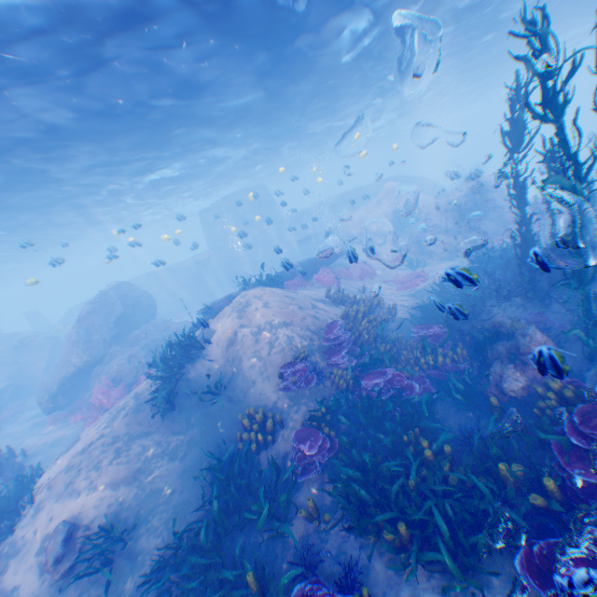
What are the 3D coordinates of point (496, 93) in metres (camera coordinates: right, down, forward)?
(29.80, -30.78, 44.88)

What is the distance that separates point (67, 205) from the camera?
76.3ft

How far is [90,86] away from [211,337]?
10074 mm

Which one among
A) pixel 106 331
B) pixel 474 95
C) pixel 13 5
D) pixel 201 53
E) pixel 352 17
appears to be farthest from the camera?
pixel 474 95

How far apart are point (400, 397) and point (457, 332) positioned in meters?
3.94

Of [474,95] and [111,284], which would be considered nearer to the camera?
[111,284]

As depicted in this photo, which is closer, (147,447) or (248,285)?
(147,447)

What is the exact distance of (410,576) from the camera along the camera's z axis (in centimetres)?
484

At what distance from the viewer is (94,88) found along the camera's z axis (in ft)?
36.0

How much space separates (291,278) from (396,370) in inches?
372

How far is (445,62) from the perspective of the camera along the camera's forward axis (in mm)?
22266

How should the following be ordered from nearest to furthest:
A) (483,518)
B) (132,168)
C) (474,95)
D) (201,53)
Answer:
1. (483,518)
2. (201,53)
3. (132,168)
4. (474,95)

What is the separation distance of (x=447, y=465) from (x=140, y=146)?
2073cm

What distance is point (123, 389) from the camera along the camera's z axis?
1445 centimetres

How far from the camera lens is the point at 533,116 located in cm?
567

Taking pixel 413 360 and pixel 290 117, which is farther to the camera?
pixel 290 117

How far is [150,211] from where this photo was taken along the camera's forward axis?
37.3 meters

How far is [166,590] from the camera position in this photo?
230 inches

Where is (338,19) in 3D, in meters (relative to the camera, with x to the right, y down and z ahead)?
(1.62, -11.44, 12.23)

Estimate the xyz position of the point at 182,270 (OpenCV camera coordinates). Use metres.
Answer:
(-13.65, -3.24, 35.09)

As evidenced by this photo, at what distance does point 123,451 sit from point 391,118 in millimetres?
39674

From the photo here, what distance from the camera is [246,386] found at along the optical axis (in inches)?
376

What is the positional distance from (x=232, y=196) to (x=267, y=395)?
1271 inches
